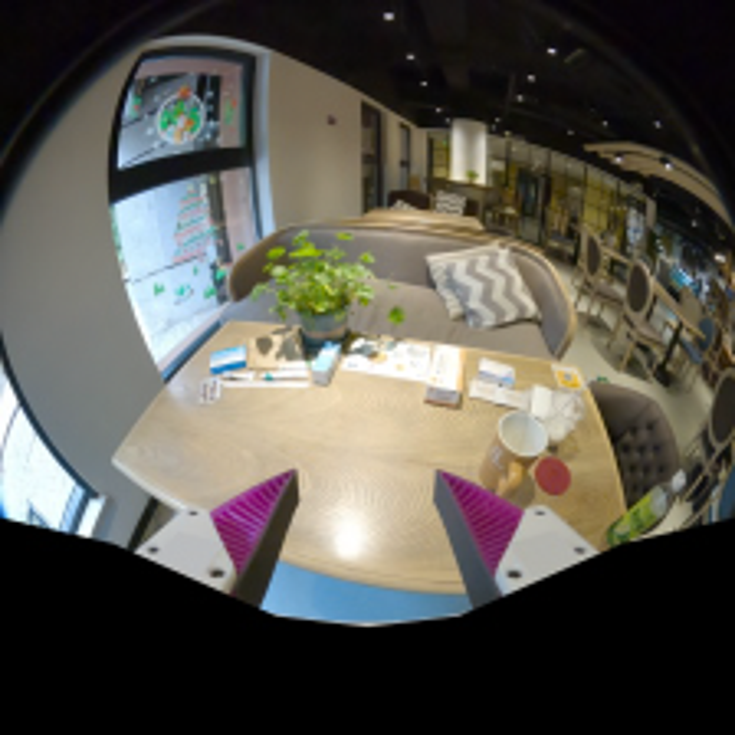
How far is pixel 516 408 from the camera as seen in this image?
1.966 feet

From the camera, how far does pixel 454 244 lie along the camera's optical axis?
145.9 cm

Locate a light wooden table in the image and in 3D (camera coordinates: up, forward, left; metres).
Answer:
(329, 454), at (-0.166, 0.519, 0.074)

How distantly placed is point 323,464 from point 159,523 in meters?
1.182

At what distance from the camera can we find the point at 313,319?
702 millimetres

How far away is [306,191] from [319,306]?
6.377 feet

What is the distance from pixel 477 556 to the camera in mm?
74

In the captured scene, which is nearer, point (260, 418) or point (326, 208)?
point (260, 418)

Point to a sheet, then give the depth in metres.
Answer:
[401, 365], 0.725 metres

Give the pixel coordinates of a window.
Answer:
[172,231]

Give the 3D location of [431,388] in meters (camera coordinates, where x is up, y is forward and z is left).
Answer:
(-0.048, 0.596, -0.131)

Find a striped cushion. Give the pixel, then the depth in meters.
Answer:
(483, 283), 1.274 meters

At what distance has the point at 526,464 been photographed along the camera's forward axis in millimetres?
366

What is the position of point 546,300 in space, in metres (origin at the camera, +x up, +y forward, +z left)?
(0.336, 1.236, -0.905)

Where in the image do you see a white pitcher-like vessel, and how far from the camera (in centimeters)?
(523, 438), 42.7 centimeters

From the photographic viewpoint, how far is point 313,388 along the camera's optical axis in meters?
0.657

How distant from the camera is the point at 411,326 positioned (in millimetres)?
1283

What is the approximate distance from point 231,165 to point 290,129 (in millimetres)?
640

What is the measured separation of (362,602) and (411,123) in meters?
6.302

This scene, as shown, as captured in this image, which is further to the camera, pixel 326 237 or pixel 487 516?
pixel 326 237

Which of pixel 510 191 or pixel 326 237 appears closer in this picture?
pixel 326 237

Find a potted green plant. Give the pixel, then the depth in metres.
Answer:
(319, 290), 0.656 metres

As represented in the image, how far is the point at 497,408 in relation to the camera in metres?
0.604
